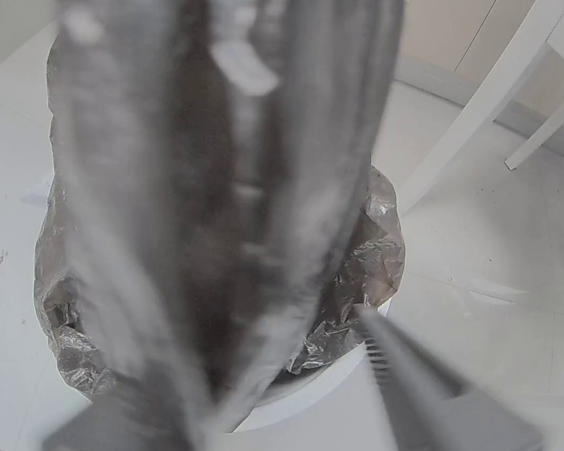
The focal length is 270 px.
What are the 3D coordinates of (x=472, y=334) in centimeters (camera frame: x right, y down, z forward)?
(30.5, 18.9, 38.9)

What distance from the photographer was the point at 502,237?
453 mm

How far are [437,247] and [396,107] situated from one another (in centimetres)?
32.2

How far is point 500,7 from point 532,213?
0.429m

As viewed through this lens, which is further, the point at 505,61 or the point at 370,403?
the point at 370,403

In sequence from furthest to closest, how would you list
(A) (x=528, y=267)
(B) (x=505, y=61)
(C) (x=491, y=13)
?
(A) (x=528, y=267)
(C) (x=491, y=13)
(B) (x=505, y=61)

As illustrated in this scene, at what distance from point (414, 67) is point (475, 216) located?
0.356m

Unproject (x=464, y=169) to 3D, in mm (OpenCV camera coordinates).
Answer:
(384, -103, 503)

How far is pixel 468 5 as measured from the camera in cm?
32.3

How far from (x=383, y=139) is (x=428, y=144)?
104 millimetres

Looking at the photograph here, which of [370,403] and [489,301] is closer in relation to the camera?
[370,403]

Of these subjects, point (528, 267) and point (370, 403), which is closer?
point (370, 403)

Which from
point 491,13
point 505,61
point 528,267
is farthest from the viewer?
point 528,267

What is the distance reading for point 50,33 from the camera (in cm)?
58.8

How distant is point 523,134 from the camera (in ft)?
1.818

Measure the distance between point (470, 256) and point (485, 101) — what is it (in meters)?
0.323

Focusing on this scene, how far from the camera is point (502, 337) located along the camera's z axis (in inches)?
15.23

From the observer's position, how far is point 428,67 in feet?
1.611

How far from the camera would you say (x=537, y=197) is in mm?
492

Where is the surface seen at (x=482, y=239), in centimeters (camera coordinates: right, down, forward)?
(37.3, 4.0, 44.9)

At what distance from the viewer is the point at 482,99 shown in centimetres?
20.4

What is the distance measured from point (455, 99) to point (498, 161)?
0.612 ft

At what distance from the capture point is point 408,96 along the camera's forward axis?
22.32 inches
